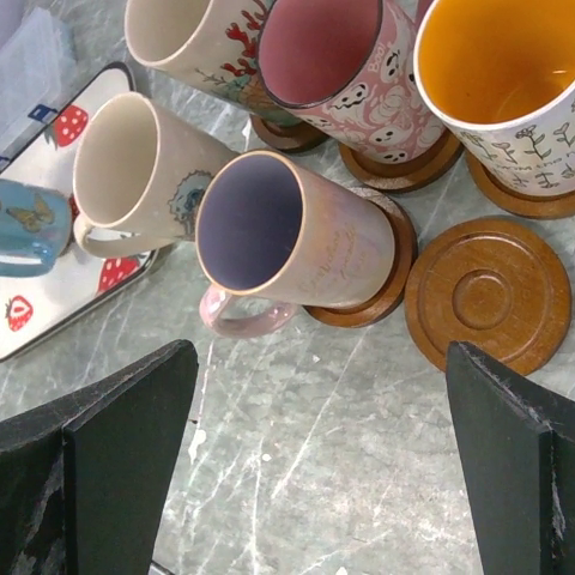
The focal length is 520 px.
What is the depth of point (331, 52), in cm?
31.6
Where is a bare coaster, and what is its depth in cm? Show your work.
Position in the image: (488, 291)
Endpoints: (405, 290), (571, 300)
Size in pixels = √((571 - 405)² + (300 - 290)²) = 166 px
Physical size ≈ 10.9 cm
Depth = focal length × physical size / size in pixels = 520 × 10.9 / 166 = 34.1 cm
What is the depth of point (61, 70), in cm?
62.7
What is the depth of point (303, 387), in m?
0.421
